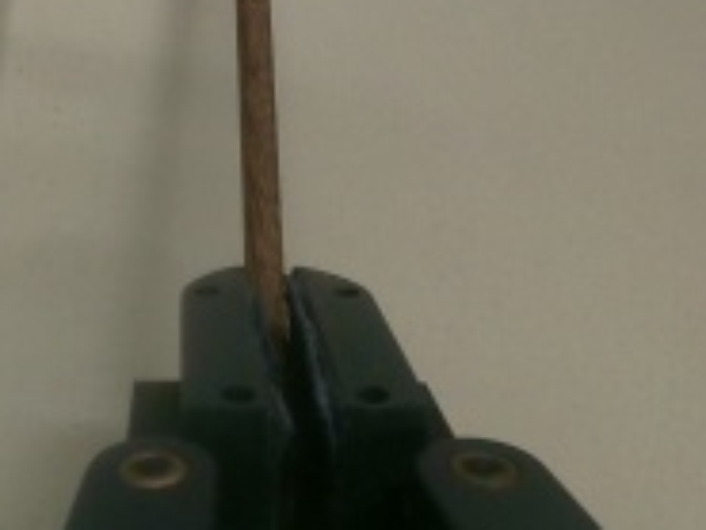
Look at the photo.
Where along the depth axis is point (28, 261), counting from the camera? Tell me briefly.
The distance from the camera to point (28, 261) is 13.1 cm.

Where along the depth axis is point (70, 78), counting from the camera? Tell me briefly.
The distance from the camera to point (70, 78) is 15.1 cm.

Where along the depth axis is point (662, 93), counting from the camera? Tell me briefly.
The distance from the camera to point (662, 93) is 24.8 cm.

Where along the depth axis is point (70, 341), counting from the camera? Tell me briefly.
The distance from the camera to point (70, 341) is 12.9 cm.

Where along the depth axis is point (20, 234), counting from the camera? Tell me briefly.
The distance from the camera to point (20, 234) is 13.2 cm.

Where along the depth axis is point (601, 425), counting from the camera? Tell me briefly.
The distance from the camera to point (601, 425) is 18.1 cm.

